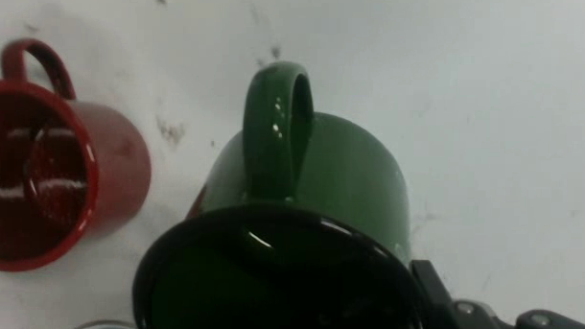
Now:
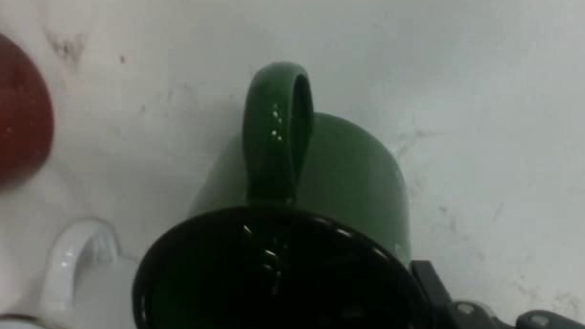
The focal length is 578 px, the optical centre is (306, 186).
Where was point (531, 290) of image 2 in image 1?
out of view
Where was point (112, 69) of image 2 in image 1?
[203, 150]
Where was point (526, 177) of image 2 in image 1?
[508, 257]
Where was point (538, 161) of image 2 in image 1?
[516, 245]
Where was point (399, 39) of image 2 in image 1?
[419, 147]
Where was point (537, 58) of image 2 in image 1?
[516, 169]
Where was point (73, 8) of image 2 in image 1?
[182, 103]
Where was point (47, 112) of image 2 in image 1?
[147, 177]
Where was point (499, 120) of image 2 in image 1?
[488, 211]
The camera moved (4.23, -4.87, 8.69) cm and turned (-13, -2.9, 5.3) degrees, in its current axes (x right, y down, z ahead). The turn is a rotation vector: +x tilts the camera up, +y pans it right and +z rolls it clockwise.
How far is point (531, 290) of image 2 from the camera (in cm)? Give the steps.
Same point in image 1: out of view, so can't triangulate
Depth: about 30.2 cm
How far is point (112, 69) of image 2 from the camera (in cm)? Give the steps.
Same point in image 1: (203, 150)
Lens distortion: small
Without the rotation = (203, 150) rotated by (13, 2.9, -5.3) degrees = (220, 24)
Shift in x = 220 - 112 = 108 px
Pixels from centre = 220 - 306 = -86 px
Depth = (focal length * move right - pixels from centre * move ahead) / shift = (578 * 4.23 - (-86) * 8.69) / 108 = (2444.94 - (-747.34)) / 108 = 3192.28 / 108 = 29.6 cm
